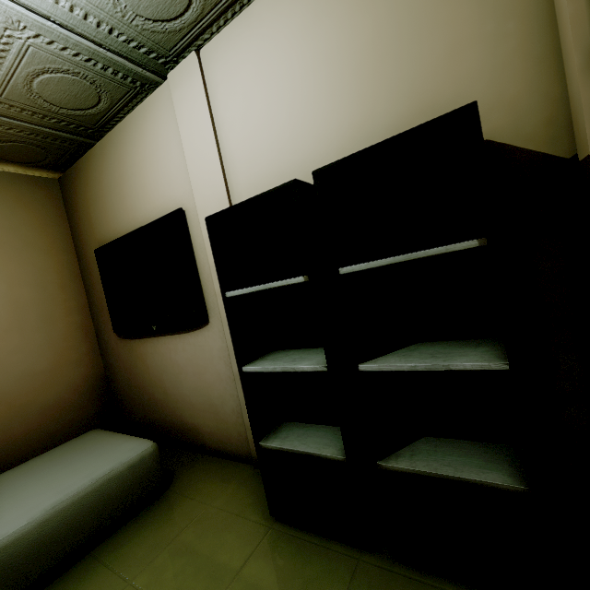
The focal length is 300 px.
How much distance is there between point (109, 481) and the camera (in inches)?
70.1

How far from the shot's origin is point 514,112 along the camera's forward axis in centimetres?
112

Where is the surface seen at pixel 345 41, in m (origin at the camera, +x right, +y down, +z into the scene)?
(0.24, -1.20, 1.39)

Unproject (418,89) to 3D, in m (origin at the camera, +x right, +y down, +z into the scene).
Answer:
(0.53, -0.88, 1.27)

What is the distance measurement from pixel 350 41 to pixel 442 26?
1.31ft

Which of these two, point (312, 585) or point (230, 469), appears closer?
point (312, 585)

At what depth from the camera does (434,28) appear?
121cm

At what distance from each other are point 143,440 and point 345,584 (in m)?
1.56

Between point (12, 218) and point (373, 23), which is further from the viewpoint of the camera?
point (12, 218)

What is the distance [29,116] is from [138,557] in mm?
2929

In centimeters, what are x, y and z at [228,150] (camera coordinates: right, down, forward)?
(-42, -91, 185)

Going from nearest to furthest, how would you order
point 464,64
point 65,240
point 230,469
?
point 464,64
point 230,469
point 65,240

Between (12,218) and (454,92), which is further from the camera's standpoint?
(12,218)

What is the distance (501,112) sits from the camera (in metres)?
1.14

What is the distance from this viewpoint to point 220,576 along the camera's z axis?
1.37 m

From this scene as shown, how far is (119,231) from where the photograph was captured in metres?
2.62

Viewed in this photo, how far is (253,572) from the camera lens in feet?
4.43

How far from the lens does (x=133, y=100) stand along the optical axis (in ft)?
7.09

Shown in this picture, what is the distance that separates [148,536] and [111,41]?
2.83 meters

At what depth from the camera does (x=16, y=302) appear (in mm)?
2660

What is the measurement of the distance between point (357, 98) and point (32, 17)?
1651mm

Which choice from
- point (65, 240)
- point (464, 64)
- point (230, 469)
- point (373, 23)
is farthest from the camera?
point (65, 240)

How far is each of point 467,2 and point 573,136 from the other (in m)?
0.66
